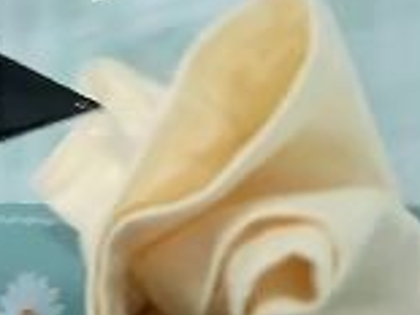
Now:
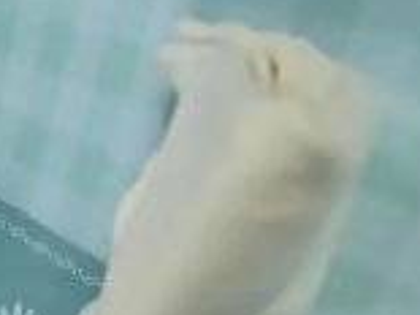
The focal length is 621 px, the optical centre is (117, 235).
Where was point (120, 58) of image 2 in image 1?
[88, 42]
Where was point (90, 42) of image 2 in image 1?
[66, 42]
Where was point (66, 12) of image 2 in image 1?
[47, 31]
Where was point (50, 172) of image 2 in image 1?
[44, 148]
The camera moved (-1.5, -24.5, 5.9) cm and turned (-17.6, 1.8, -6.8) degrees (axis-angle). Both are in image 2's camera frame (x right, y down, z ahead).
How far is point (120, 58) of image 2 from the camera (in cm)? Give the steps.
In image 1: (88, 42)
Lens distortion: small
With the camera's turn undone = (88, 42) rotated by (17.6, -1.8, 6.8) degrees = (101, -202)
Disparity in y = -202 - 58 = -260 px
Pixels from centre = -202 - 235 = -437 px
Depth = (focal length * move down - pixels from centre * move ahead) / disparity = (621 * (-24.5) - (-437) * 5.9) / (-260) = (-15214.5 - (-2578.3)) / (-260) = -12636.2 / (-260) = 48.6 cm
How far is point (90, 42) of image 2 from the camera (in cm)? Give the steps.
In image 1: (66, 42)
Lens distortion: small
With the camera's turn undone = (66, 42) rotated by (17.6, -1.8, 6.8) degrees = (76, -205)
Disparity in y = -205 - 42 = -247 px
Pixels from centre = -205 - 235 = -440 px
Depth = (focal length * move down - pixels from centre * move ahead) / disparity = (621 * (-24.5) - (-440) * 5.9) / (-247) = (-15214.5 - (-2596)) / (-247) = -12618.5 / (-247) = 51.1 cm
